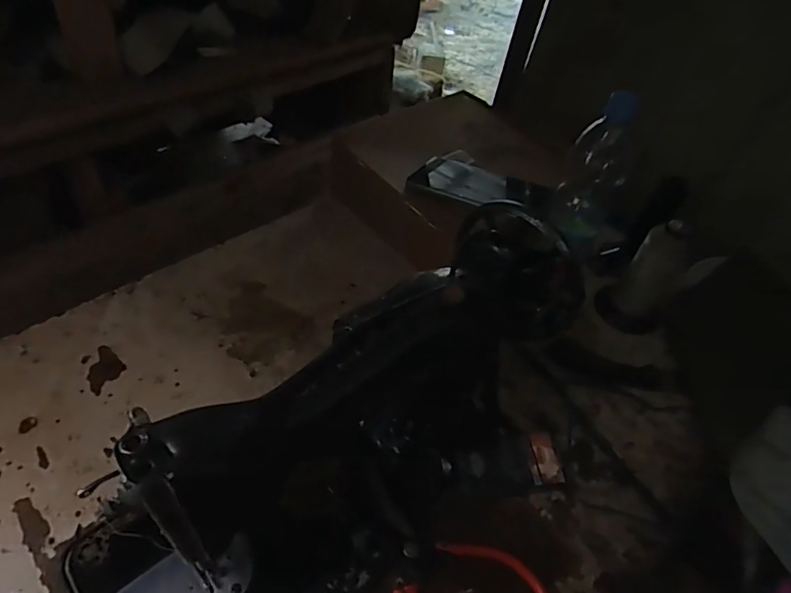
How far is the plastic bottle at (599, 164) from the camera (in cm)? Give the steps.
Edges: (633, 93), (569, 248)
Physical size ≈ 18.7 cm
Size in the image = sqrt((633 - 569)^2 + (248 - 93)^2) = 168 px
Focal length ≈ 490 px
Distance from the camera = focal length * physical size / size in the image = 490 * 18.7 / 168 = 54.5 cm
